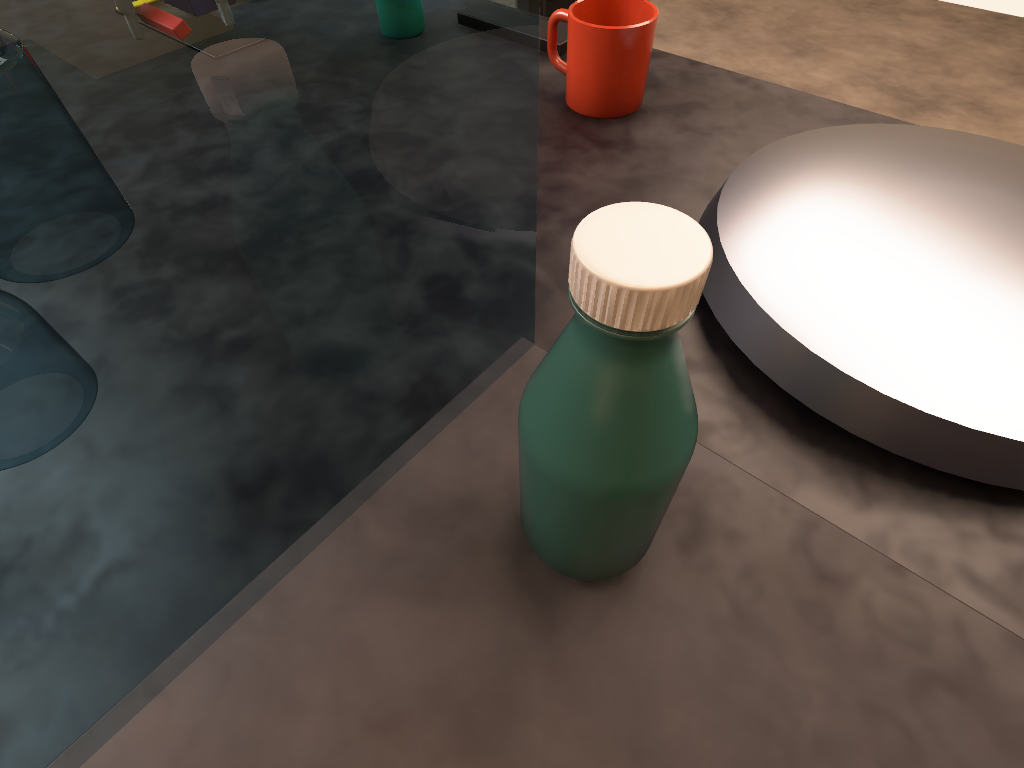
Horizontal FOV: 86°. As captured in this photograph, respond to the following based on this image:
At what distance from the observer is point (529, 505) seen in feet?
0.791

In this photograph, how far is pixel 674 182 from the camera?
1.712 feet

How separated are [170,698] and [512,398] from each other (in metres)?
0.223

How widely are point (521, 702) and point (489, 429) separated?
0.143 m

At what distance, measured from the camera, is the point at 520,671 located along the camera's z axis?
0.248m

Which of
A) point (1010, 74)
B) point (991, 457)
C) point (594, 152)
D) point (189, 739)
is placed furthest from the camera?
point (1010, 74)

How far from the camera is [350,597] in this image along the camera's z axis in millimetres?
269

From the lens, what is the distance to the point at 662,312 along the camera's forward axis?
0.145 metres

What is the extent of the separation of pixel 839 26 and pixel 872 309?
10.334 ft

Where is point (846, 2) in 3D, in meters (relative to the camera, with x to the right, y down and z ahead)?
(1.719, -1.960, 2.822)

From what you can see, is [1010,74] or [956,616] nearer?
[956,616]

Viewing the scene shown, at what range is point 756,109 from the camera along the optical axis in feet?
1.979

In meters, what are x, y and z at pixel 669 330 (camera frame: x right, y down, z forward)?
(0.044, -0.015, 0.153)

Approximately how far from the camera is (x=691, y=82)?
25.42 inches

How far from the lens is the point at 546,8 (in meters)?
1.201

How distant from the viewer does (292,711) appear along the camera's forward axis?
0.240 meters

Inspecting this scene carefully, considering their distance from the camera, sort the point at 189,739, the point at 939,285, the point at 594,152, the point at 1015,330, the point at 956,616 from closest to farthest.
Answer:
the point at 189,739, the point at 956,616, the point at 1015,330, the point at 939,285, the point at 594,152

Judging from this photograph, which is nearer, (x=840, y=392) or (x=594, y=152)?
(x=840, y=392)

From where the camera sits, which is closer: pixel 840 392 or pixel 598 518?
pixel 598 518

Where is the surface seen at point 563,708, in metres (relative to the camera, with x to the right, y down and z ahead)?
(0.022, 0.141, 0.238)

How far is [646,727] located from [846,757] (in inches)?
3.19

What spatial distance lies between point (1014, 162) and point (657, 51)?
0.421 meters

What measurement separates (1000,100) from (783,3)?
1.196 m
